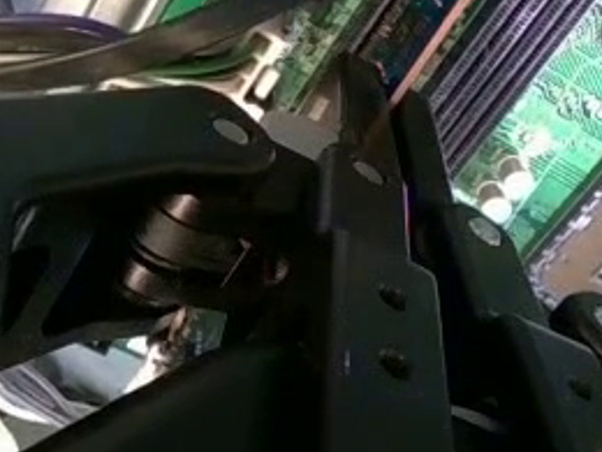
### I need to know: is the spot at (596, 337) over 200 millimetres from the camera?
no

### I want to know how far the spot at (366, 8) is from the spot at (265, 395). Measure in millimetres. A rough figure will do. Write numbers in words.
one hundred eight millimetres

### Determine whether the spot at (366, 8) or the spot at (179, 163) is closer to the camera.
the spot at (179, 163)

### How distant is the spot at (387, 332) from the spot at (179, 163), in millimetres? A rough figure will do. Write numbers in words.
twenty-nine millimetres

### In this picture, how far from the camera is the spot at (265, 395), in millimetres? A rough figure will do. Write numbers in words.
eighty-three millimetres

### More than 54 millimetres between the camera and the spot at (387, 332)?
yes

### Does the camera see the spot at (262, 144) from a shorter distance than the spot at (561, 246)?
yes

